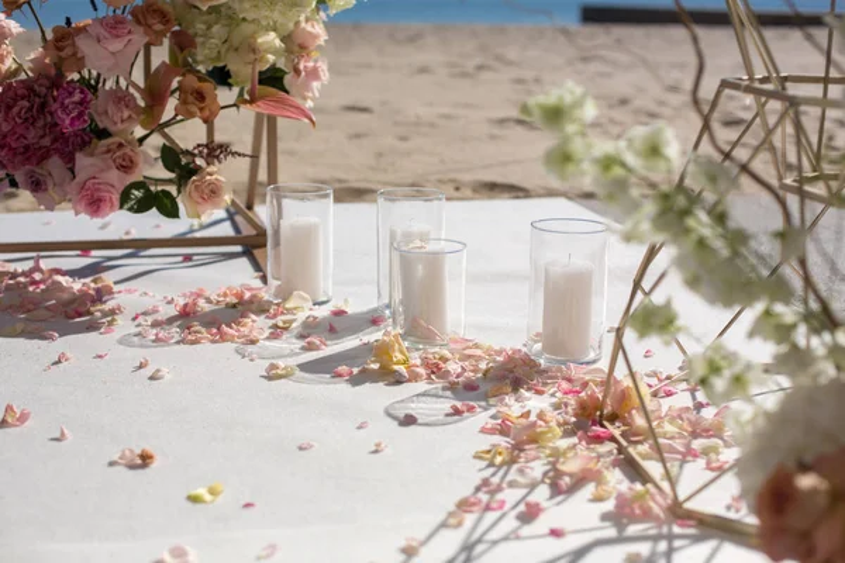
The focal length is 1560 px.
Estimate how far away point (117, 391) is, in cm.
204.6
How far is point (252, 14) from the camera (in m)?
2.438
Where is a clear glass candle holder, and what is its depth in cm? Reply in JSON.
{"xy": [568, 290], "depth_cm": 210.0}
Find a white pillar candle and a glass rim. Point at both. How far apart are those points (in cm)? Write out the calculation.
White pillar candle: pixel (568, 310), depth ≈ 209.9 cm
Glass rim: pixel (571, 231), depth ≈ 213.6 cm
Offset in the image plane ≈ 10.8 cm
Depth offset = 213.6 - 209.9 = 3.7 cm
Total distance = sqrt(offset in the image plane^2 + depth offset^2) = sqrt(10.8^2 + 3.7^2) = 11.4 cm
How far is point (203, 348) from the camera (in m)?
2.223
